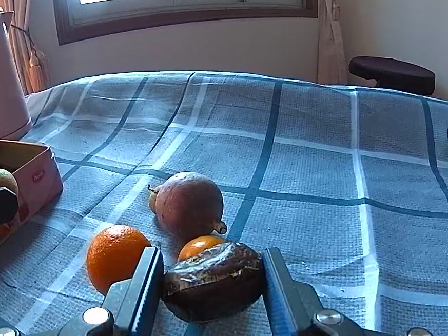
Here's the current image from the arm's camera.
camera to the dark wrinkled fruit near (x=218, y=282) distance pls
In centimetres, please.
9.7 cm from the camera.
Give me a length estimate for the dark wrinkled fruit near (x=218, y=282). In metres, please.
It's about 0.036 m long.
